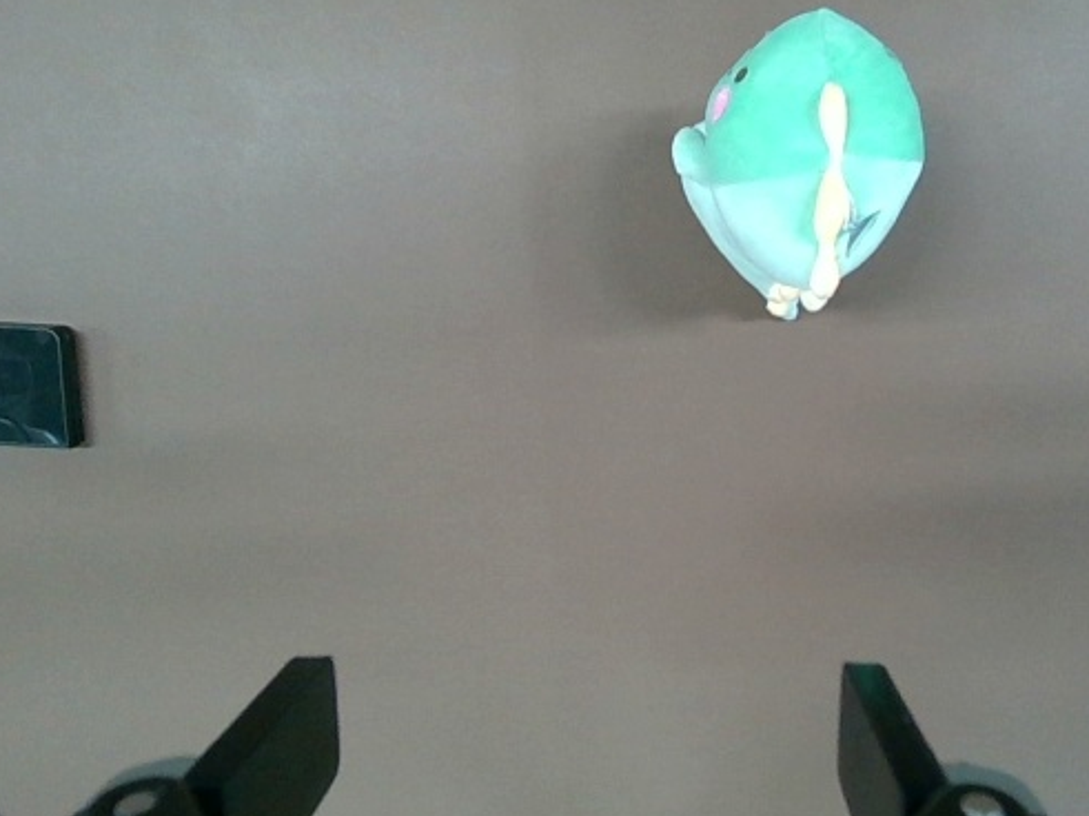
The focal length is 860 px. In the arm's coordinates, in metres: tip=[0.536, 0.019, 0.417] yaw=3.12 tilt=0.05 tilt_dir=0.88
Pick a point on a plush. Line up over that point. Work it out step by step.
Plush: at (803, 158)
Spot straight below the gripper: (651, 361)
Gap right in the picture ≈ 0.073 m
Gap up in the picture ≈ 0.118 m
Picture right, in the arm's axes = (cos(yaw), sin(yaw)) = (cos(3.12), sin(3.12)) = (-1.000, 0.022)
Picture up, in the arm's axes = (-sin(yaw), cos(yaw)) = (-0.022, -1.000)
Move = gap right × picture right + gap up × picture up = 0.073 × (-1.000, 0.022) + 0.118 × (-0.022, -1.000) = (-0.076, -0.116) m
Target = tip + move = (0.536, 0.019) + (-0.076, -0.116) = (0.460, -0.097) m
Distance to move = √((-0.076)² + (-0.116)²) = 0.139 m
Already lined up (within 0.02 m)? 0.139 ≥ 0.02, so no
